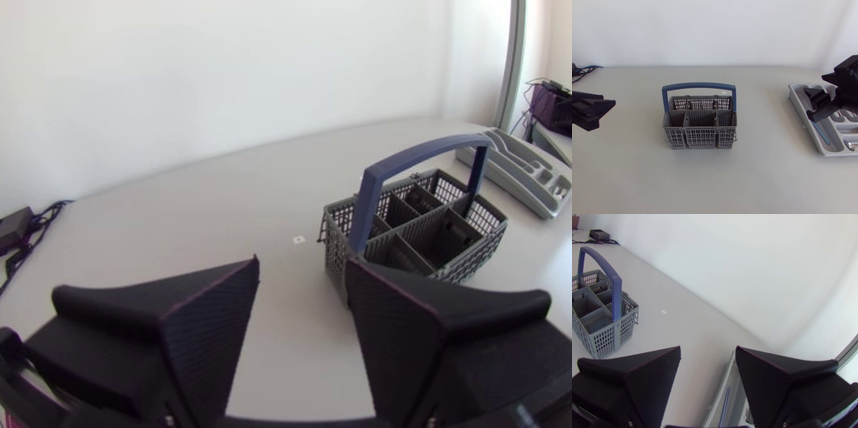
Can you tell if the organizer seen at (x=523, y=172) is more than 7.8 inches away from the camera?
Yes

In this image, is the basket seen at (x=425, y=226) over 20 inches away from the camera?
No

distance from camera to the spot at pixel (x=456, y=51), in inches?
31.1

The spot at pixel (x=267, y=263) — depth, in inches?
16.5

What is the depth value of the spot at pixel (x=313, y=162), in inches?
25.7

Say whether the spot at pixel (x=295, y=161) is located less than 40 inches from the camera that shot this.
Yes

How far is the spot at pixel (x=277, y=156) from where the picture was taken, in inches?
27.2

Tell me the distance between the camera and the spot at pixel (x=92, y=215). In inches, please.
21.3

